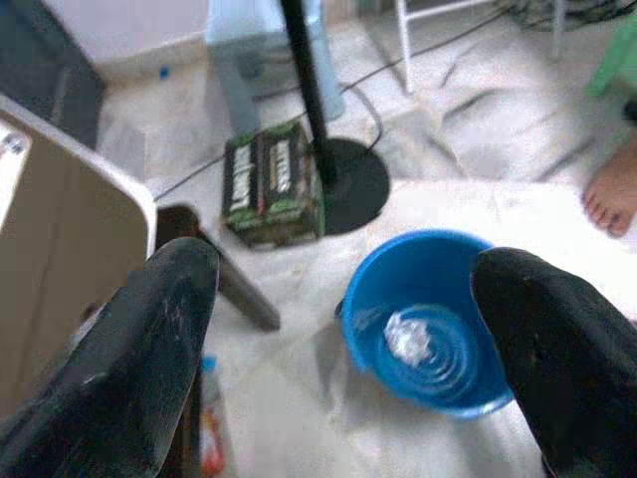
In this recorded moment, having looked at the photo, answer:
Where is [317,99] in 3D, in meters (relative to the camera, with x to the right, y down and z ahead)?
(-0.004, -0.265, 0.754)

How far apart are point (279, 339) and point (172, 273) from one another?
2.524 ft

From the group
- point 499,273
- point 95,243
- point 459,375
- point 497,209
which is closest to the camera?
point 499,273

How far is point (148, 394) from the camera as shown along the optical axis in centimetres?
6.6

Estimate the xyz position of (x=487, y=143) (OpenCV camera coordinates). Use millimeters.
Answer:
(403, -232, 962)

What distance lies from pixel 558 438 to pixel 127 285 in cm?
8.1

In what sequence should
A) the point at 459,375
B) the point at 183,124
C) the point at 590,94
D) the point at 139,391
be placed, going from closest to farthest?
1. the point at 139,391
2. the point at 459,375
3. the point at 590,94
4. the point at 183,124

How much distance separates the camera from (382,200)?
918mm

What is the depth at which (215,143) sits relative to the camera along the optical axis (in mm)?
1101

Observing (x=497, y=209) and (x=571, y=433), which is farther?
(x=497, y=209)

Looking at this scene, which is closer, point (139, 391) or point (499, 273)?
point (139, 391)

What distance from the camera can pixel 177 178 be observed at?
106.0cm

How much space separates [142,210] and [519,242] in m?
0.747

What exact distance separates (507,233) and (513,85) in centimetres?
44.2

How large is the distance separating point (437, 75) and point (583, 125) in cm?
38.4

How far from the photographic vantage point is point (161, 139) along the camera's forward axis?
114.4cm

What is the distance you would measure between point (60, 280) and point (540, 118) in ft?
3.455

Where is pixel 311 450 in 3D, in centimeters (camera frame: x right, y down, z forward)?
(-1.4, 37.2, 71.3)

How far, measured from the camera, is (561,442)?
0.070 meters

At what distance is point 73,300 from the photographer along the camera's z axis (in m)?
0.265

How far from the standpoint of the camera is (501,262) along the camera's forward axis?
8.9cm

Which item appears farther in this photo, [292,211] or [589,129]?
[589,129]

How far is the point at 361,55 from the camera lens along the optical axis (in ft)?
3.885
